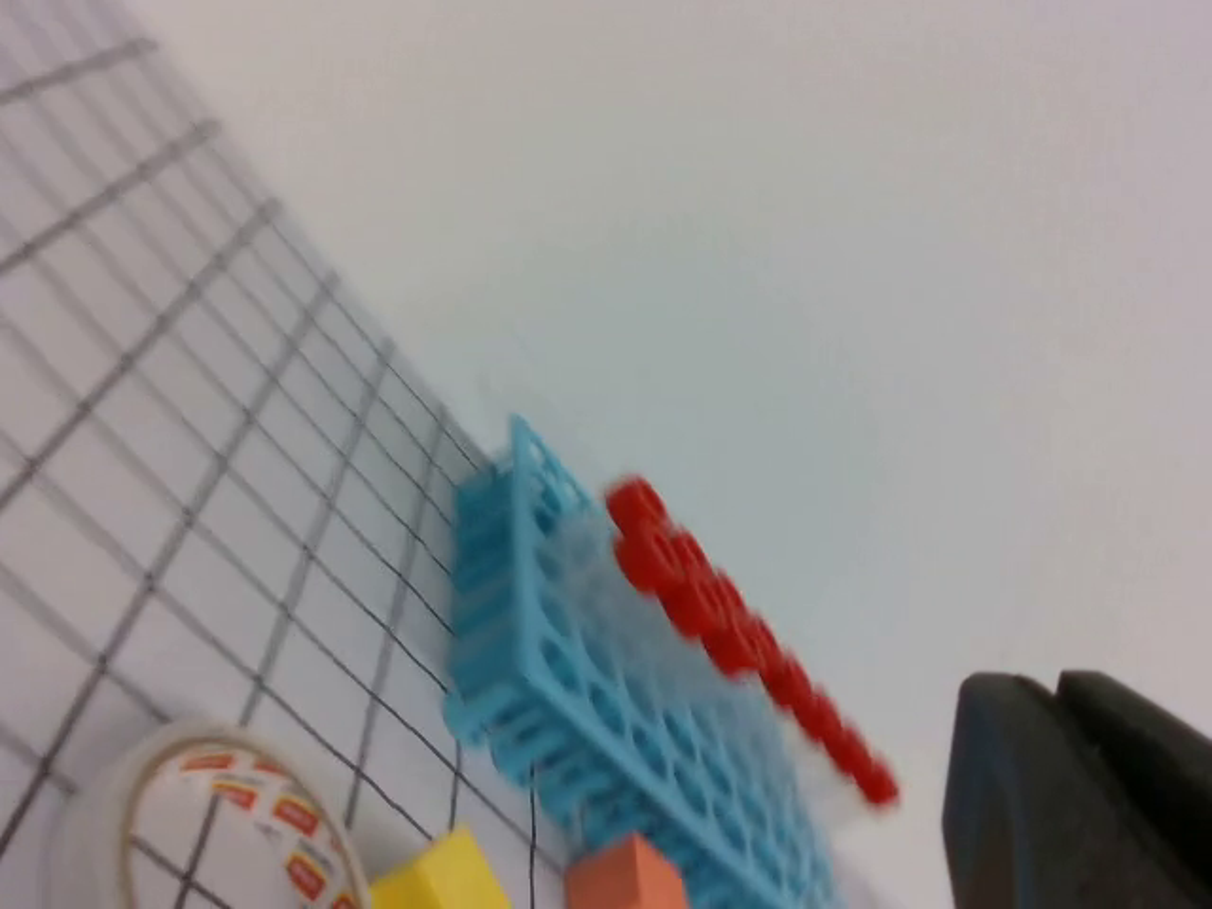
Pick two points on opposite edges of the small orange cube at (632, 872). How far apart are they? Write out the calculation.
Real span ≈ 4.5 cm
Edge pixels: (567, 872), (678, 872)
Span in the image = 678 − 567 = 111 px
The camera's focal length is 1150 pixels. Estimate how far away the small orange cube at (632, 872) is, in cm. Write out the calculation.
Depth = focal length × real span / span in the image = 1150 × 4.5 / 111 = 46.6 cm
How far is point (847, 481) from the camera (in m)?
0.689
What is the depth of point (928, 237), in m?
0.614
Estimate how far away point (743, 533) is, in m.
0.705
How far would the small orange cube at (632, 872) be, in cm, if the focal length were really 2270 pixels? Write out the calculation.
Depth = focal length × real span / span in the image = 2270 × 4.5 / 111 = 92.0 cm
